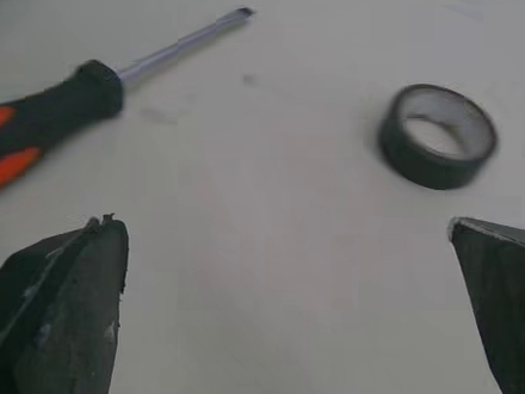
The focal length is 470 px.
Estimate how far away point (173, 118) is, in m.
0.216
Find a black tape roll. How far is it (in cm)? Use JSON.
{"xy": [425, 166], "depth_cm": 20.6}
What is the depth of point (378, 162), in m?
0.216
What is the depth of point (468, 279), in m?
0.093
